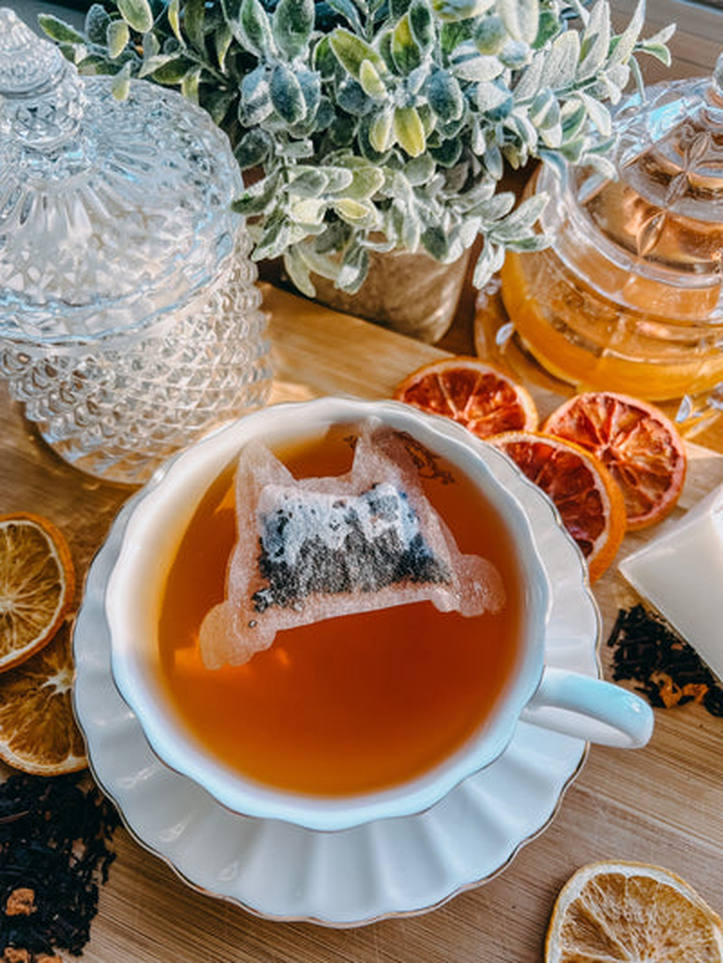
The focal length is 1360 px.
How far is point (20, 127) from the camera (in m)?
0.321
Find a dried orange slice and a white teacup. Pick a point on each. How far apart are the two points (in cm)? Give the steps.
Dried orange slice: at (573, 492), depth ≈ 39.8 cm
White teacup: at (479, 750), depth ≈ 30.9 cm
Difference across the image ≈ 6.8 cm
Depth difference = 39.8 - 30.9 = 8.9 cm
Total distance = √(difference across the image² + depth difference²) = √(6.8² + 8.9²) = 11.2 cm
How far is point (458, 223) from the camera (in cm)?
37.7
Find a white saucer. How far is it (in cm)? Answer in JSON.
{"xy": [356, 851], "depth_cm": 34.4}
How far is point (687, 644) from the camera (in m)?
0.395
